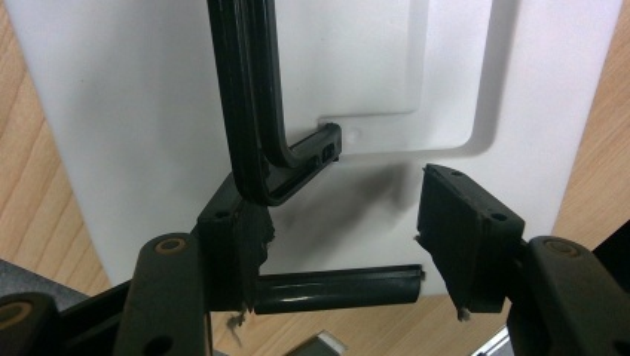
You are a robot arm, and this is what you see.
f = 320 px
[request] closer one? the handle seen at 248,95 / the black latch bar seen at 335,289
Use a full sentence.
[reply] Between the handle seen at 248,95 and the black latch bar seen at 335,289, the one that comes first in depth is the handle.
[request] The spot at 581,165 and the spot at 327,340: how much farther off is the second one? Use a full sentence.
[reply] Seen from the camera, the spot at 327,340 lies further off than the spot at 581,165 by about 3.0 cm.
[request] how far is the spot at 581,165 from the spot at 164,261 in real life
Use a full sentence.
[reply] The Euclidean distance from the spot at 164,261 to the spot at 581,165 measures 17.1 cm.
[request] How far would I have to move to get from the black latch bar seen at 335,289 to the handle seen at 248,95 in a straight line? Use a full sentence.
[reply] distance from the black latch bar seen at 335,289 to the handle seen at 248,95 is roughly 9.9 cm
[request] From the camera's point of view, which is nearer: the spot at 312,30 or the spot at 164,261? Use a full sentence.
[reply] When the spot at 312,30 and the spot at 164,261 are compared by distance to the camera, the closer is the spot at 164,261.
